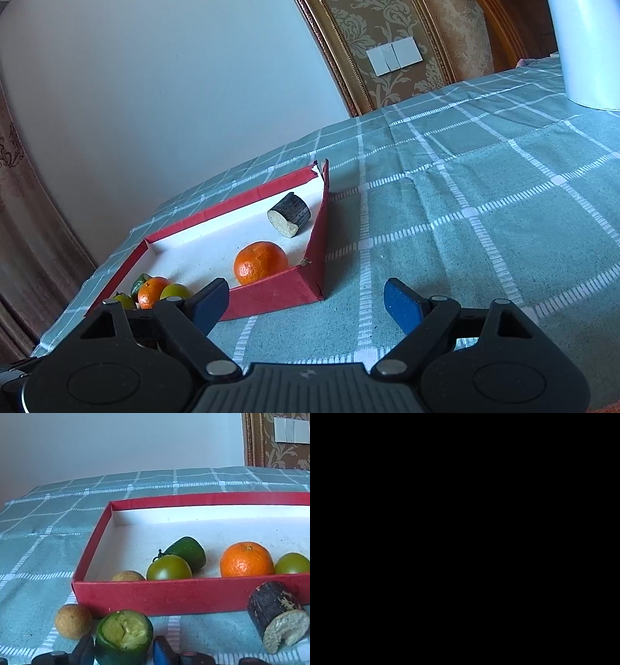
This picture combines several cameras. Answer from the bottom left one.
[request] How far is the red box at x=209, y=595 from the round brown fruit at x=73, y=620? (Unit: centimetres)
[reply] 9.5 centimetres
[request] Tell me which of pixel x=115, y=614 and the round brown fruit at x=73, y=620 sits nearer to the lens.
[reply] pixel x=115, y=614
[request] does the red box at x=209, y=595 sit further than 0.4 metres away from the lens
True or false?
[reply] false
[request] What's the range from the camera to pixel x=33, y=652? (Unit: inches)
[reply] 6.8 inches
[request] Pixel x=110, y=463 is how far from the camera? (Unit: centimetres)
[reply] 87.7 centimetres
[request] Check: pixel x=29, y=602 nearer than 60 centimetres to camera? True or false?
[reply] true
